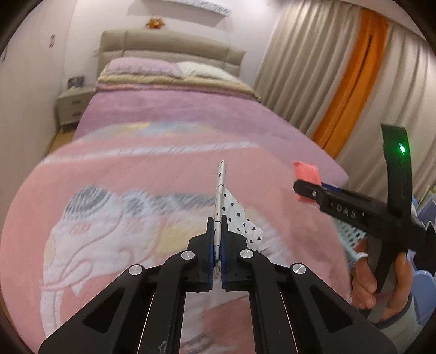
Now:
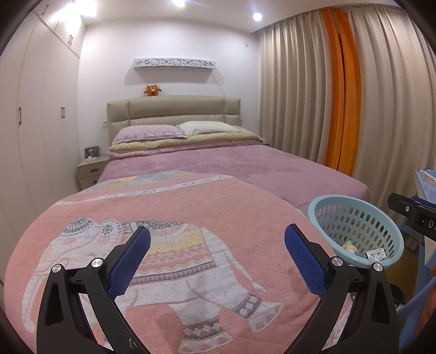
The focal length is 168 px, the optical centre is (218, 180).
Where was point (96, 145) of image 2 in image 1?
[82, 75]
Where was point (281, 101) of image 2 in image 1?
[287, 67]
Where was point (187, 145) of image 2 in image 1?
[182, 85]
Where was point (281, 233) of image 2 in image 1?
[311, 221]
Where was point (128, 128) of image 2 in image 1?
[122, 59]
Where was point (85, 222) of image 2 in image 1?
[98, 192]
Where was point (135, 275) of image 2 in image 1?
hidden
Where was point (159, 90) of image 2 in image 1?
[163, 25]
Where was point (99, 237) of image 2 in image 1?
[126, 219]
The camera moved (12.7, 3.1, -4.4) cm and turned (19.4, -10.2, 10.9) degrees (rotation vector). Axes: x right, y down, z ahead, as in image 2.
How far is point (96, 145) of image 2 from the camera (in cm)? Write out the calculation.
Same point in image 1: (82, 75)
Lens distortion: too large to triangulate
Depth by eye ≈ 182.8 cm
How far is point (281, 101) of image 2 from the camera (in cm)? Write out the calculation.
Same point in image 1: (287, 67)
Lens distortion: too large to triangulate
Depth by eye ≈ 213.1 cm
